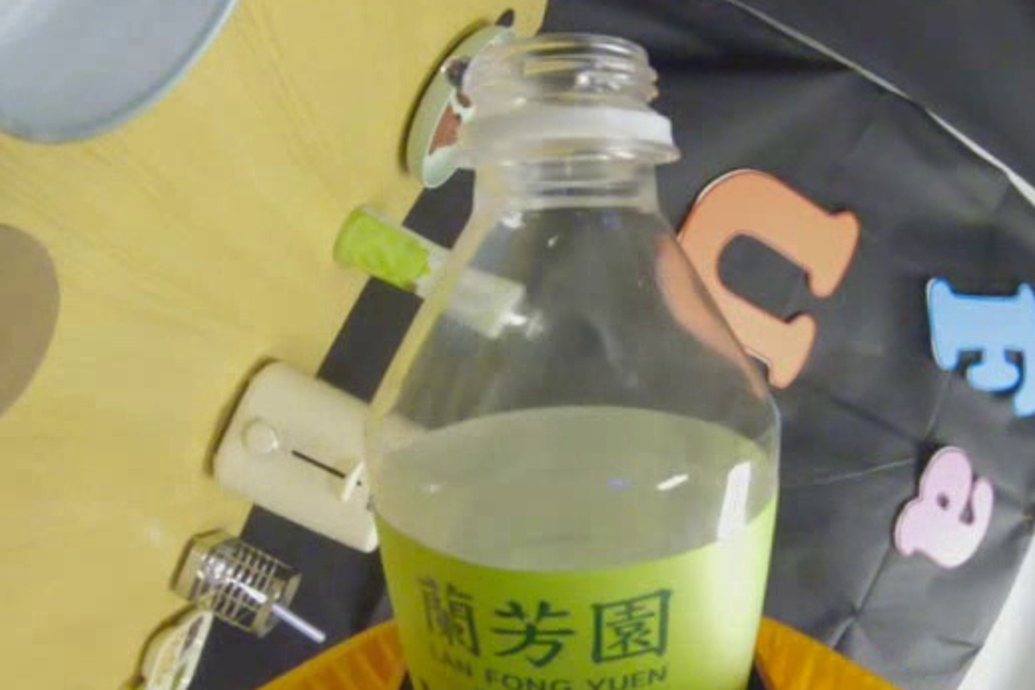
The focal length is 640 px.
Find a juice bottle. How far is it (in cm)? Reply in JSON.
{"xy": [569, 443], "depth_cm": 7.6}
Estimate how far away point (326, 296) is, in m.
0.715
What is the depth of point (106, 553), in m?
0.429
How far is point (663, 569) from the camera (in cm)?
7.6
